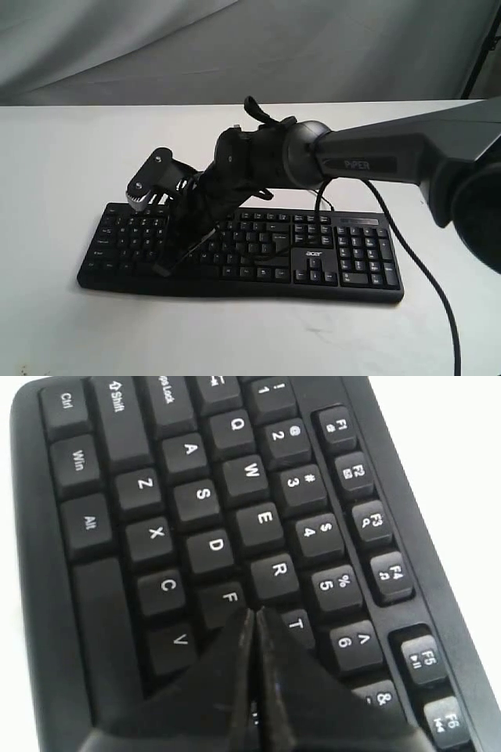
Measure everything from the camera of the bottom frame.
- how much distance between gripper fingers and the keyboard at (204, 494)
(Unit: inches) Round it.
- 2 in
